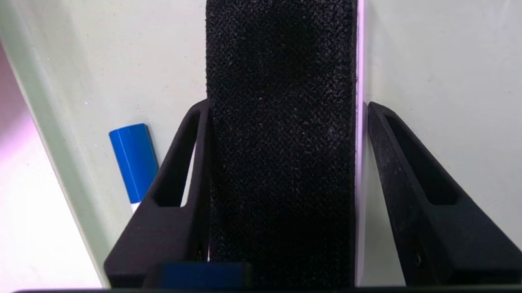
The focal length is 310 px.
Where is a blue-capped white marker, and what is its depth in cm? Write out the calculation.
Location: (129, 137)
Endpoints: (121, 171), (156, 161)
Span in the image = √((156 − 121)² + (171 − 161)²) = 36 px
Real span ≈ 1.5 cm
Distance from the camera = focal length × real span / span in the image = 310 × 1.5 / 36 = 12.9 cm
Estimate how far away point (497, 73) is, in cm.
9.5
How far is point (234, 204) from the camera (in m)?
0.124
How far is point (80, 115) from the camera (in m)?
0.146
